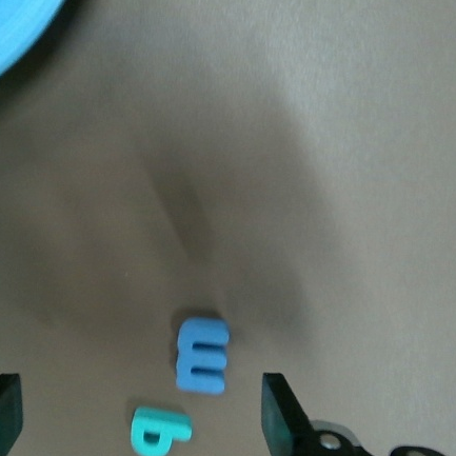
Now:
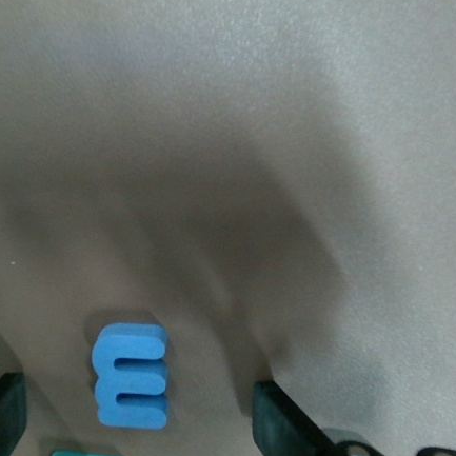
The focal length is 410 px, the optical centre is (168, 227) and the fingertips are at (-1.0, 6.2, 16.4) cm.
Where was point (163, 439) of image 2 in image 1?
[218, 402]
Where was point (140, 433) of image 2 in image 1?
[202, 397]
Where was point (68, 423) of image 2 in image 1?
[152, 387]
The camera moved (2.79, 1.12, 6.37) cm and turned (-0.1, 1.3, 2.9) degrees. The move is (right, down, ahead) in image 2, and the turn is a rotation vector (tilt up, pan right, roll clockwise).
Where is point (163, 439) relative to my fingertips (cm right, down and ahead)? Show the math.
In image 1: (218, 402)
Lens distortion: small
Without the rotation = (218, 402) rotated by (0.1, -1.3, -2.9) degrees = (217, 398)
Disparity in x = 217 - 163 = 54 px
Pixels from centre = 217 - 168 = 49 px
Depth = (focal length * move right - pixels from centre * move ahead) / disparity = (410 * 2.79 - 49 * 6.37) / 54 = (1143.9 - 312.13) / 54 = 831.77 / 54 = 15.4 cm
Right of the camera = (x - centre x) * depth / focal length = (163 - 168) * 15.4 / 410 = -0.2 cm
Down from the camera = (y - centre y) * depth / focal length = (439 - 227) * 15.4 / 410 = 8.0 cm
Offset = (right, down, depth) - fingertips = (-0.2, 8.0, 15.4) - (-1.0, 6.2, 16.4) = (0.8, 1.8, -1.0) cm
Between the fingers? maybe
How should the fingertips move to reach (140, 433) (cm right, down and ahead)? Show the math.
In image 1: (202, 397)
Lens distortion: small
Without the rotation = (202, 397) rotated by (0.1, -1.3, -2.9) degrees = (201, 394)
Disparity in x = 201 - 140 = 61 px
Pixels from centre = 201 - 168 = 33 px
Depth = (focal length * move right - pixels from centre * move ahead) / disparity = (410 * 2.79 - 33 * 6.37) / 61 = (1143.9 - 210.21) / 61 = 933.69 / 61 = 15.3 cm
Right of the camera = (x - centre x) * depth / focal length = (140 - 168) * 15.3 / 410 = -1.0 cm
Down from the camera = (y - centre y) * depth / focal length = (433 - 227) * 15.3 / 410 = 7.7 cm
Offset = (right, down, depth) - fingertips = (-1.0, 7.7, 15.3) - (-1.0, 6.2, 16.4) = (0.0, 1.5, -1.1) cm
Between the fingers? maybe
